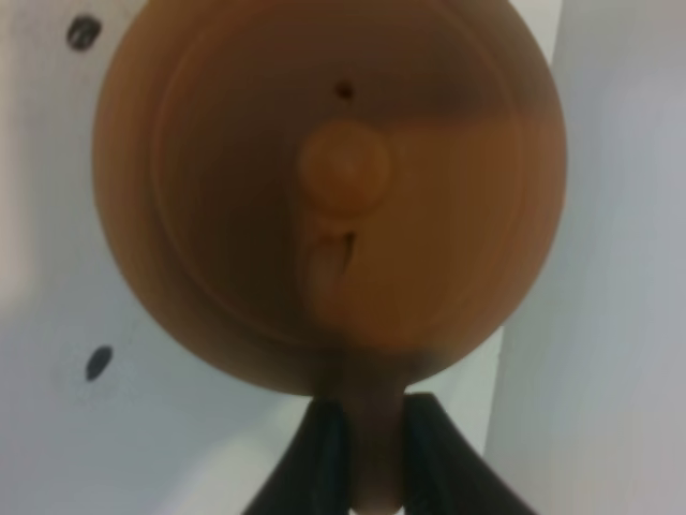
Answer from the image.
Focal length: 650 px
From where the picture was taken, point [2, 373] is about 150 millimeters away.
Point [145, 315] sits 172 millimeters from the camera.
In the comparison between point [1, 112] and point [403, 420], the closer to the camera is point [403, 420].
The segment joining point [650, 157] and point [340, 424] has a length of 272 millimeters.
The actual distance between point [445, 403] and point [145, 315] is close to 156 millimeters.
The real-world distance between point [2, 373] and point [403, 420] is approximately 98 millimeters.
